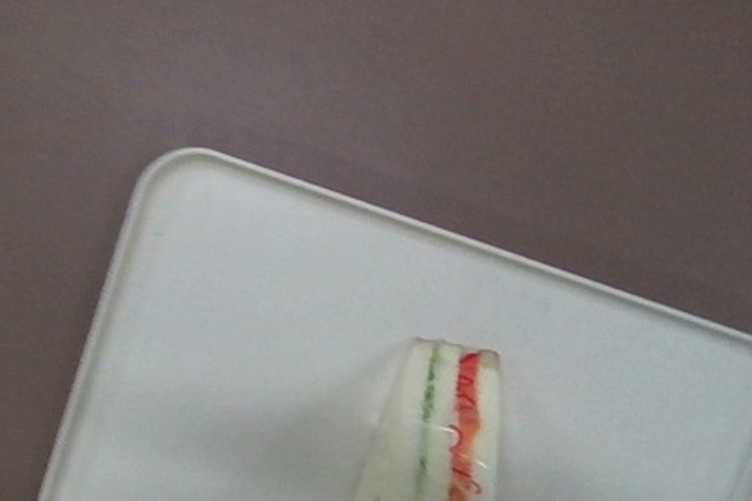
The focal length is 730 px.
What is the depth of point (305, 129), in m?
0.39
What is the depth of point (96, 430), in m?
0.41
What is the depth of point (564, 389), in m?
0.40
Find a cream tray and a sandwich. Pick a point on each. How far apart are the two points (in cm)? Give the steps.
Cream tray: at (221, 333), depth: about 40.2 cm
Sandwich: at (429, 477), depth: about 34.7 cm
Difference across the image: about 12.5 cm
Depth difference = 40.2 - 34.7 = 5.5 cm
Straight-line distance = sqrt(difference across the image^2 + depth difference^2) = sqrt(12.5^2 + 5.5^2) = 13.7 cm
